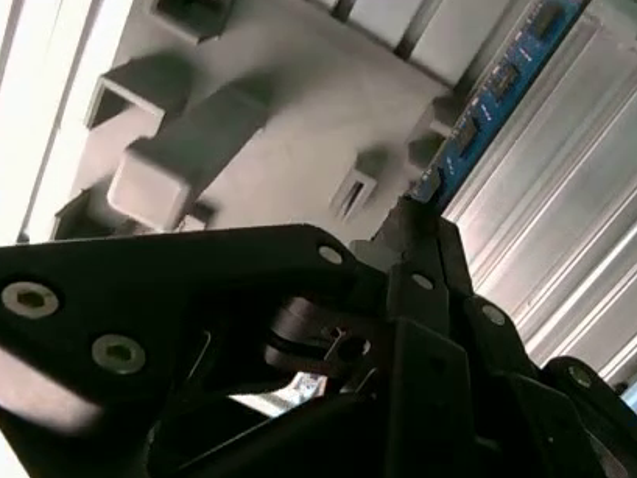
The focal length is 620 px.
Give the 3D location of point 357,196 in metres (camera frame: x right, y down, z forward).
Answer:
(0.023, -0.024, 0.359)

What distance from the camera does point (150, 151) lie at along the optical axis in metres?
0.247

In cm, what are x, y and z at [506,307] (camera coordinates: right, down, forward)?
(12.8, 4.6, 40.7)

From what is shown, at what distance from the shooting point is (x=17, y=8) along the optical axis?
0.374 metres

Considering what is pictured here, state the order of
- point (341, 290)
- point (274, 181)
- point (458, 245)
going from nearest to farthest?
point (341, 290), point (458, 245), point (274, 181)

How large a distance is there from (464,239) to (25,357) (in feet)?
1.129

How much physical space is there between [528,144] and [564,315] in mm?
125

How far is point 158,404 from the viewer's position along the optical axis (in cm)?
7.3

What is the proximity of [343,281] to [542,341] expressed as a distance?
345 millimetres

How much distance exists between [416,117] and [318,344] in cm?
26.5

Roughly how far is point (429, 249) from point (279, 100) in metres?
0.242

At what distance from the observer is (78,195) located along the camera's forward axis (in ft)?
1.323

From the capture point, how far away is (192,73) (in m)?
0.367

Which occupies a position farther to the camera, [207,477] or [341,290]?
[341,290]

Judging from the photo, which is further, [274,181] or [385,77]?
[274,181]

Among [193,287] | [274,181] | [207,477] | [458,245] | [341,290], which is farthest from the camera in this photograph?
[274,181]

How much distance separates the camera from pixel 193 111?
1.052 feet

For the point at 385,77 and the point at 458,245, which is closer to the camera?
the point at 458,245

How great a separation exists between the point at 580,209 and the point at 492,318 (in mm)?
278

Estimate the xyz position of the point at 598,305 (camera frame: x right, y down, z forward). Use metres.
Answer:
(0.188, 0.045, 0.396)

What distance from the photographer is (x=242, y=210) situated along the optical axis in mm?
400

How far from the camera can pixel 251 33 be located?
35.2 cm

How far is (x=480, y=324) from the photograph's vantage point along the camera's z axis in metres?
0.120
